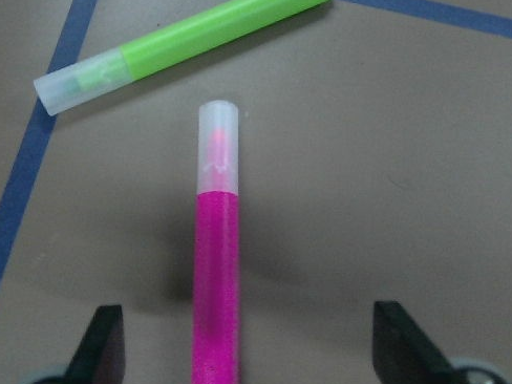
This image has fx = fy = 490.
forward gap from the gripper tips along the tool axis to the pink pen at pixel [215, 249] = 0.011 meters.
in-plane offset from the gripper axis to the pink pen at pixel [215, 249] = Left: 0.010 meters and up: 0.021 meters.
